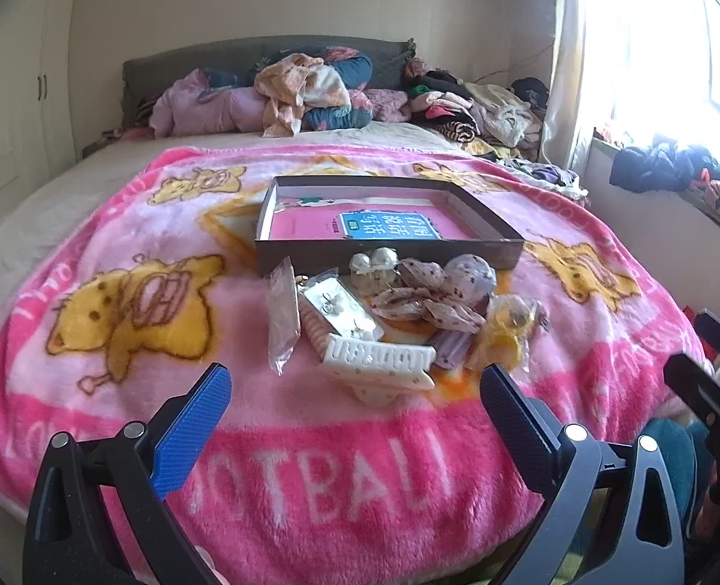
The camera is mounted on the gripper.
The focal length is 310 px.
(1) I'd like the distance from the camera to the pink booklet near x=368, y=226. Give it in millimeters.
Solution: 390 millimeters
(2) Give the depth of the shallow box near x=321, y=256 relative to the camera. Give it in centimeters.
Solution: 28.5 centimeters
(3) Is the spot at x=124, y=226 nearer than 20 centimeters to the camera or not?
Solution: no
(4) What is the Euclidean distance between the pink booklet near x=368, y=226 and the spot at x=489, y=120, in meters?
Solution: 1.666 meters
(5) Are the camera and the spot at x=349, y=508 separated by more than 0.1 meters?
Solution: yes
